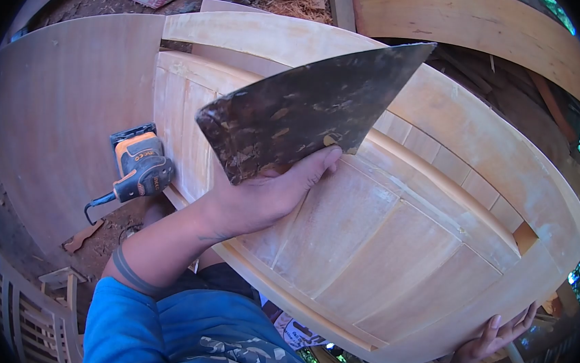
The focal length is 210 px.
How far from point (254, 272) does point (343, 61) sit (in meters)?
0.336

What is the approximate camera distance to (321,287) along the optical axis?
0.247 m

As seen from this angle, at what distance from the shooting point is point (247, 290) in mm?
449

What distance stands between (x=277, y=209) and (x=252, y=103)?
0.088 metres

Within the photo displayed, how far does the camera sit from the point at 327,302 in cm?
25.4

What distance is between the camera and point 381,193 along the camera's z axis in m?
0.162

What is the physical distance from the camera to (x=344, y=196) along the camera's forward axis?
0.182 m

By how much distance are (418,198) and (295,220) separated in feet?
0.423

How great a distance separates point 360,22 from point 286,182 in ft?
3.362

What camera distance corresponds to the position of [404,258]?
0.554ft

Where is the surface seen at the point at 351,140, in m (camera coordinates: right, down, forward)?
(0.044, -0.029, 0.145)

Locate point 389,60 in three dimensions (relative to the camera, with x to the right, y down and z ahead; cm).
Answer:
(3.9, -4.8, 6.7)

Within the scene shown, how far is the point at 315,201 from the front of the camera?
0.663 feet

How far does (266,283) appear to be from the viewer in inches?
12.48

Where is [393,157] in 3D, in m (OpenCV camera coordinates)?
(0.079, -0.018, 0.147)

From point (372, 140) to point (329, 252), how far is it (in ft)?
0.420

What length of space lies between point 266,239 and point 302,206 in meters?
0.085

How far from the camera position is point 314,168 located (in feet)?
0.461
